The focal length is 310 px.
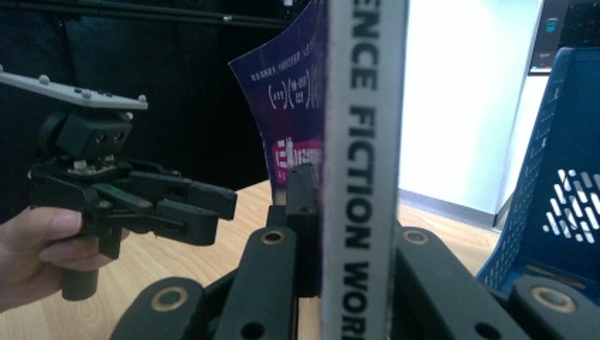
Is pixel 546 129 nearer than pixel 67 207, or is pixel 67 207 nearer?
pixel 67 207

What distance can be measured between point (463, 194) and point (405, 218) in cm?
148.1

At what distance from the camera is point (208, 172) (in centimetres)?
143.6

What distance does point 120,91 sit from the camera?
1.121m

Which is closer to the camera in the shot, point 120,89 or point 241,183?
point 120,89

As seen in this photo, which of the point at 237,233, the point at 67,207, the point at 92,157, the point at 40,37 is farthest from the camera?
the point at 40,37

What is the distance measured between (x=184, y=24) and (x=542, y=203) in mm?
1279

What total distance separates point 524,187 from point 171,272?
43.9cm

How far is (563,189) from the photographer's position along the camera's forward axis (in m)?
0.364

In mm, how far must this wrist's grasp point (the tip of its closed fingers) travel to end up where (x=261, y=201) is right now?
526

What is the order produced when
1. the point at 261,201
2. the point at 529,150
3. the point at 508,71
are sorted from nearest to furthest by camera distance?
the point at 529,150 < the point at 261,201 < the point at 508,71

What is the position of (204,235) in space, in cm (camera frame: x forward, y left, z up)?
(19.8, 6.1, -4.3)

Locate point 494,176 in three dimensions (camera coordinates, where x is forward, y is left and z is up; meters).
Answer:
(1.658, -1.059, -0.037)

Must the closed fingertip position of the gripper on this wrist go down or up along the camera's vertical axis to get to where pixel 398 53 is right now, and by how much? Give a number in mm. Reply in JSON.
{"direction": "up", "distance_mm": 23}

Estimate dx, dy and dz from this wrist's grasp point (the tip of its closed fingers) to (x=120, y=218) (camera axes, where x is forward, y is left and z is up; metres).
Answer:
(0.082, 0.122, -0.025)

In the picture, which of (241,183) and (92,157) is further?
(241,183)

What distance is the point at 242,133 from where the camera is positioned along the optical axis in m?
1.531

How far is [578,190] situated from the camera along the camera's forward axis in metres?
0.357

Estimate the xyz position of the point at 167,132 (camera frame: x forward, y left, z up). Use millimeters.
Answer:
(1261, 541, 153)

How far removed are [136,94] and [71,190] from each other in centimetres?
110.9

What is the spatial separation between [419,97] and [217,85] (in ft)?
4.001

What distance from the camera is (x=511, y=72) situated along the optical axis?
4.996 feet

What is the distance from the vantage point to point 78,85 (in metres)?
1.033

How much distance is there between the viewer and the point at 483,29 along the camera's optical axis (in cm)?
158.1

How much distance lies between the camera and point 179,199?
10.09 inches

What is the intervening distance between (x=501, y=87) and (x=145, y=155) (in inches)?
67.73

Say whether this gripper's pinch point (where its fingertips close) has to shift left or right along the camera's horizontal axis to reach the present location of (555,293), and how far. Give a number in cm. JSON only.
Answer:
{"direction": "right", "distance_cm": 3.8}
